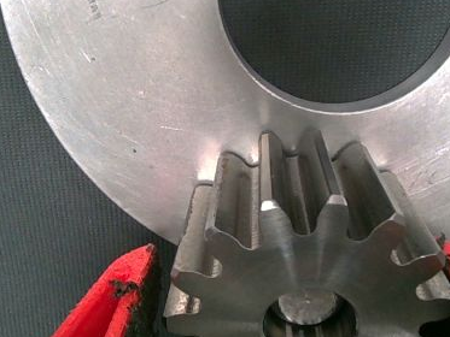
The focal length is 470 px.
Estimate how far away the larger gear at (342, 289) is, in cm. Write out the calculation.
Physical size ~ 4.7 cm
Edge pixels: (179, 249), (447, 315)
Size in pixels = sqrt((447 - 179)**2 + (315 - 249)**2) = 276 px
Depth = focal length * physical size / size in pixels = 470 * 4.7 / 276 = 8.0 cm
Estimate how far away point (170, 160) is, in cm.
10.5
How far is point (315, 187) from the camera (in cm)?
7.9
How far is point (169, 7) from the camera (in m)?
0.093
